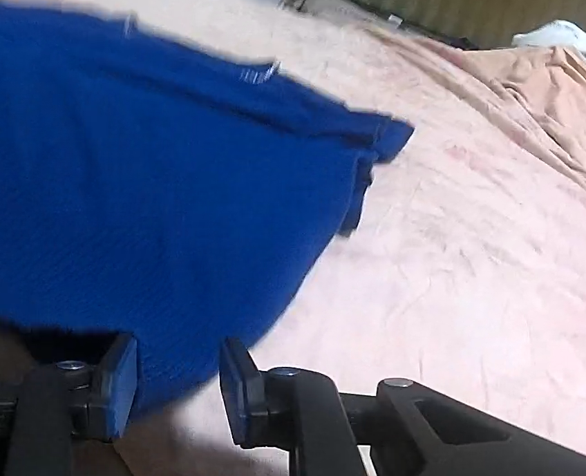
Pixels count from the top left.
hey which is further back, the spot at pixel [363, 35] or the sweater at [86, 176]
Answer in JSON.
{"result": "spot at pixel [363, 35]"}
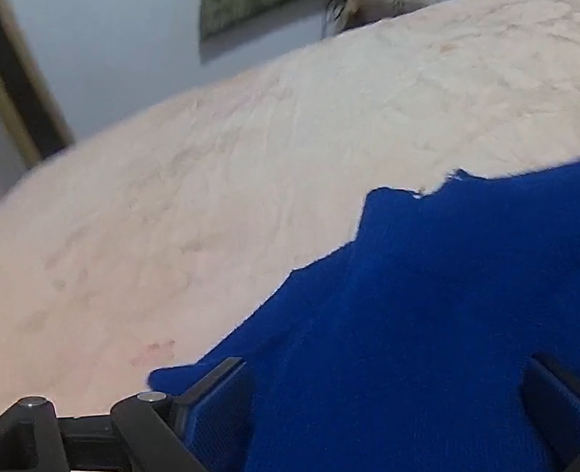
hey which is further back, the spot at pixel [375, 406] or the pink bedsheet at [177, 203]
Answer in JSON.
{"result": "pink bedsheet at [177, 203]"}
